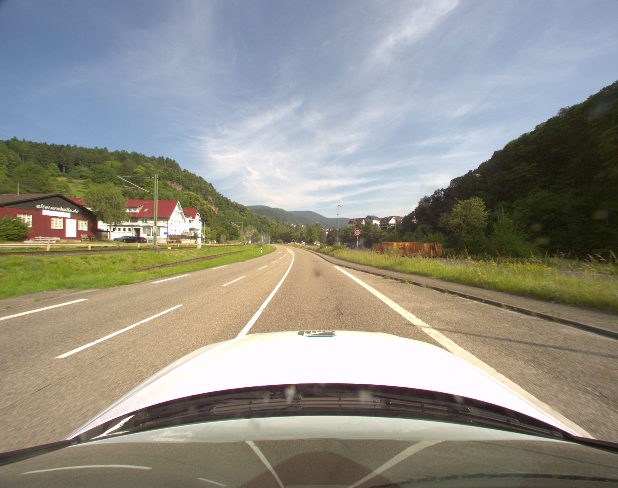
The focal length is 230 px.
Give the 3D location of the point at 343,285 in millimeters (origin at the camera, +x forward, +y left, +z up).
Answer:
(9040, -1172, -1643)

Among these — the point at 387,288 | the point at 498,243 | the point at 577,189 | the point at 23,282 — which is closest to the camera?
the point at 387,288

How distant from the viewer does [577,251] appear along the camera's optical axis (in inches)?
2368

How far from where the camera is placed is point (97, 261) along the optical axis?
1489cm

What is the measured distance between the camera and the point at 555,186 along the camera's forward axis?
76.0 meters

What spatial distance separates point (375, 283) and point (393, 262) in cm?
415

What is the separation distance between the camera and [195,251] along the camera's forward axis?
32329mm

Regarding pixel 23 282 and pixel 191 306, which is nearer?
pixel 191 306

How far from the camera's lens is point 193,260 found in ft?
87.7

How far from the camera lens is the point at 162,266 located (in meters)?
19.4

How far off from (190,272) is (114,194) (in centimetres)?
4017

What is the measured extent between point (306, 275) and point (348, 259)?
8.68 metres

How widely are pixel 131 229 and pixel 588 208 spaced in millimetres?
125698

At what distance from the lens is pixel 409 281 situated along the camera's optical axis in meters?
9.01

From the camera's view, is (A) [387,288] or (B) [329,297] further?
(A) [387,288]

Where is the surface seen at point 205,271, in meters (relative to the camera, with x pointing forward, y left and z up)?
(15.54, 7.27, -1.94)

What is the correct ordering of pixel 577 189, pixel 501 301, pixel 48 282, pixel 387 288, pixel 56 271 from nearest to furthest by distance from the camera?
pixel 501 301 < pixel 387 288 < pixel 48 282 < pixel 56 271 < pixel 577 189

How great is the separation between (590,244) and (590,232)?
10.9ft

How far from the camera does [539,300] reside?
5712 mm

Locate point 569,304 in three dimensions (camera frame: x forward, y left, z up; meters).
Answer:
(5.31, -5.89, -1.41)

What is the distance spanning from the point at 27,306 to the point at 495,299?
507 inches

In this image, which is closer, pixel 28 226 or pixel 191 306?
pixel 191 306

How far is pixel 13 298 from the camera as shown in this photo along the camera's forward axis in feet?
25.2
